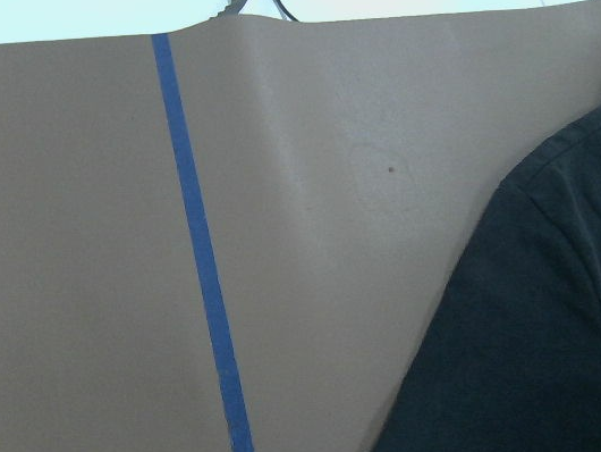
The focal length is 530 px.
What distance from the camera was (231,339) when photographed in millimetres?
267

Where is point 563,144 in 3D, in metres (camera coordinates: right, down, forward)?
(0.175, -0.054, 0.347)

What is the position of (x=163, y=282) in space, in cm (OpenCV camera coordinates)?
(-7.0, 2.9, 27.3)

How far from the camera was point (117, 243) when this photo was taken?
0.911ft

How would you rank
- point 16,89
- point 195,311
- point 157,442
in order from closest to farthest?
point 157,442
point 195,311
point 16,89

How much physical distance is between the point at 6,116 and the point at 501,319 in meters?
0.298

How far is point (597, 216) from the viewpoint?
0.330 meters

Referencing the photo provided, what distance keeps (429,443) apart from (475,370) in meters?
0.047

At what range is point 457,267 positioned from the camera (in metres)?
0.303

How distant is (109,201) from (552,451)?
0.883 feet

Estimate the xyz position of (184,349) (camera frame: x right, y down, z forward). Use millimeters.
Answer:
(-58, 61, 262)

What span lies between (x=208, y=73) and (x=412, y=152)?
135mm

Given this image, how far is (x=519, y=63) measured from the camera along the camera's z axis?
375mm

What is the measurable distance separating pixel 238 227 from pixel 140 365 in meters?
0.087

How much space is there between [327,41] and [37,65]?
176 mm

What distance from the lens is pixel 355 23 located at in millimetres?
363

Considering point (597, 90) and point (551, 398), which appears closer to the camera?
point (551, 398)

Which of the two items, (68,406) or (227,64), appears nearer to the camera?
(68,406)

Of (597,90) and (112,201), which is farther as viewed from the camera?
(597,90)

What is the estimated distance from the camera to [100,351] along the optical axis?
0.255 metres

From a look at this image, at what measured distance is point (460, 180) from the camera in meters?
0.329

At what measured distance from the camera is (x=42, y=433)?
238 mm

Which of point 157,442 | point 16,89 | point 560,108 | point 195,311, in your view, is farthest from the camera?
point 560,108
